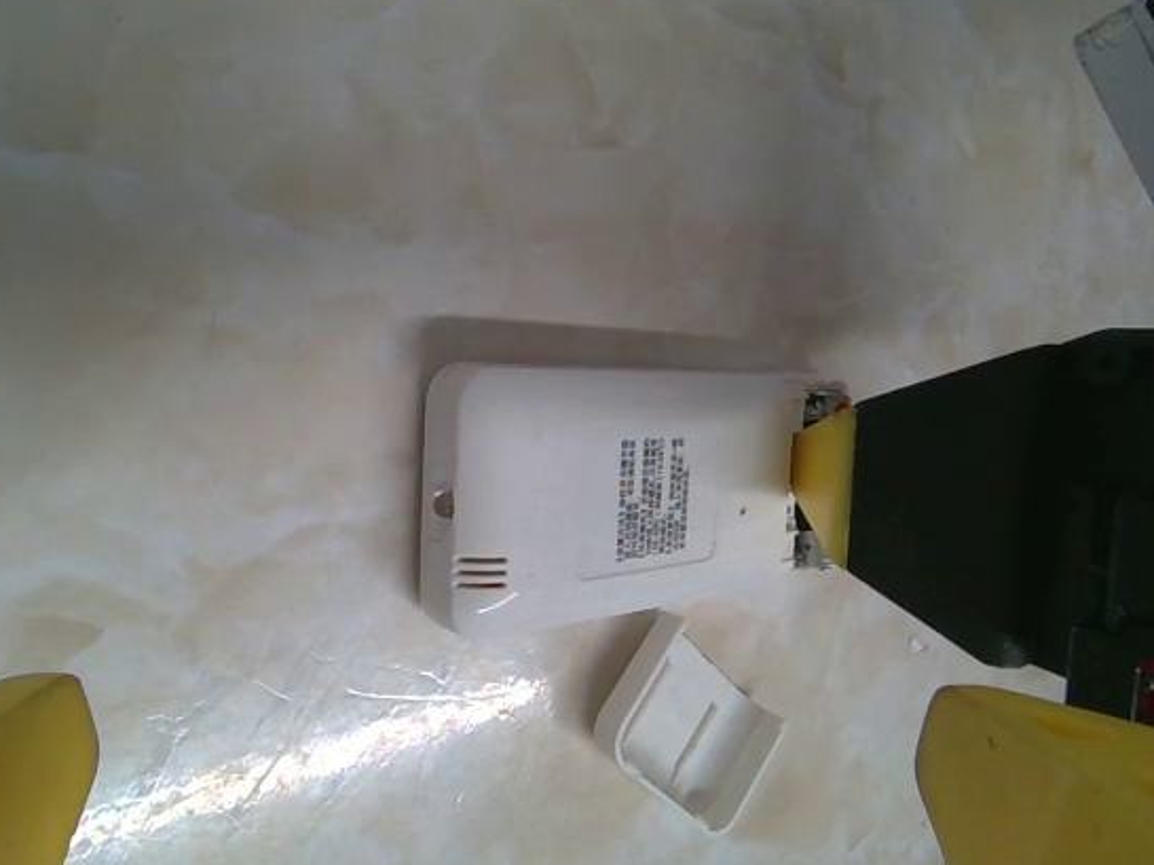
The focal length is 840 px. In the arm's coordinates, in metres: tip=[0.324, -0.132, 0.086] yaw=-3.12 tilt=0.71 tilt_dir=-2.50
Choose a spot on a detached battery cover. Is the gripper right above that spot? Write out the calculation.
Detached battery cover: at (690, 720)
Where the gripper would land: (281, 582)
Gap right in the picture ≈ 0.108 m
Gap up in the picture ≈ -0.051 m
Picture right, in the arm's axes = (cos(yaw), sin(yaw)) = (cos(-3.12), sin(-3.12)) = (-1.000, -0.022)
Picture up, in the arm's axes = (-sin(yaw), cos(yaw)) = (0.022, -1.000)
Move = gap right * picture right + gap up * picture up = 0.108 * (-1.000, -0.022) + (-0.051) * (0.022, -1.000) = (-0.109, 0.049) m
Target = tip + move = (0.324, -0.132) + (-0.109, 0.049) = (0.215, -0.083) m
Distance to move = sqrt((-0.109)^2 + 0.049^2) = 0.120 m
Lined up (within 0.02 m)? 0.120 >= 0.02, so no
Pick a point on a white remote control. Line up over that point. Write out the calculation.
White remote control: at (599, 498)
Where the gripper would land: (281, 582)
Gap right in the picture ≈ 0.059 m
Gap up in the picture ≈ 0.014 m
Picture right, in the arm's axes = (cos(yaw), sin(yaw)) = (cos(-3.12), sin(-3.12)) = (-1.000, -0.022)
Picture up, in the arm's axes = (-sin(yaw), cos(yaw)) = (0.022, -1.000)
Move = gap right * picture right + gap up * picture up = 0.059 * (-1.000, -0.022) + 0.014 * (0.022, -1.000) = (-0.059, -0.015) m
Target = tip + move = (0.324, -0.132) + (-0.059, -0.015) = (0.265, -0.147) m
Distance to move = sqrt((-0.059)^2 + (-0.015)^2) = 0.061 m
Lined up before moving (within 0.02 m)? 0.061 >= 0.02, so no
